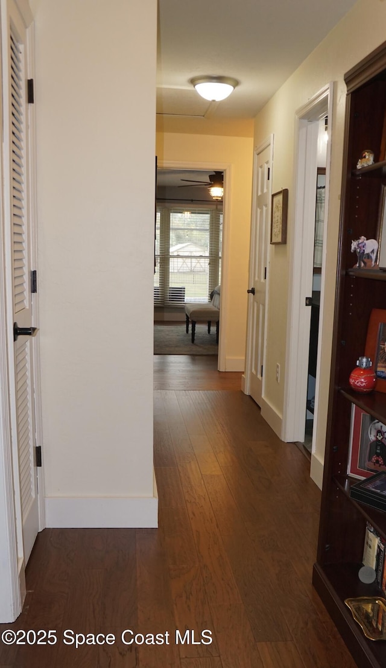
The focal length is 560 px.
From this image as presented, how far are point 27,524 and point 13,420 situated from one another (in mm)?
528

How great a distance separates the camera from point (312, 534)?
8.53ft

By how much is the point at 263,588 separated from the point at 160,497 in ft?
3.04

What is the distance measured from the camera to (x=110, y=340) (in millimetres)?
2537

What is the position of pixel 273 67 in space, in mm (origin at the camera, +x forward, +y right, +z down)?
(3676, 524, -1735)

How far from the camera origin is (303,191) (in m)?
3.69

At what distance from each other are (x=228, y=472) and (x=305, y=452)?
0.65 m

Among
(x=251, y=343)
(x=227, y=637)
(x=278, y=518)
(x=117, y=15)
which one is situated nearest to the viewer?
(x=227, y=637)

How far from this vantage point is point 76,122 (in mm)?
2379

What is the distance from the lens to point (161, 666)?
1749 millimetres

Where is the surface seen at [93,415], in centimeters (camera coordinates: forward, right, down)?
(257, -45, 37)

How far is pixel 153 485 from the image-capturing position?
2668 millimetres

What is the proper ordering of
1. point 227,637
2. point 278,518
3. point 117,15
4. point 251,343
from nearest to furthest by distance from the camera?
point 227,637
point 117,15
point 278,518
point 251,343

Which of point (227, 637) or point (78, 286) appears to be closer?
point (227, 637)

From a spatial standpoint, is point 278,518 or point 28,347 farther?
point 278,518

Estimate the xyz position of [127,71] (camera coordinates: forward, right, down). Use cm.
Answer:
(237, -27, -110)

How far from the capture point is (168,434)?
4.02 meters

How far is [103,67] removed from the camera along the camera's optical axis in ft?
7.74

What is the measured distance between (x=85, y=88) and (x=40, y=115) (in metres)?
0.22

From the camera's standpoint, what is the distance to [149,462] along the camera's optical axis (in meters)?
2.62

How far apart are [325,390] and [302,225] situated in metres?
1.20

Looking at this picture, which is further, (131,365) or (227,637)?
(131,365)

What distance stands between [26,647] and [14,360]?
0.95 m
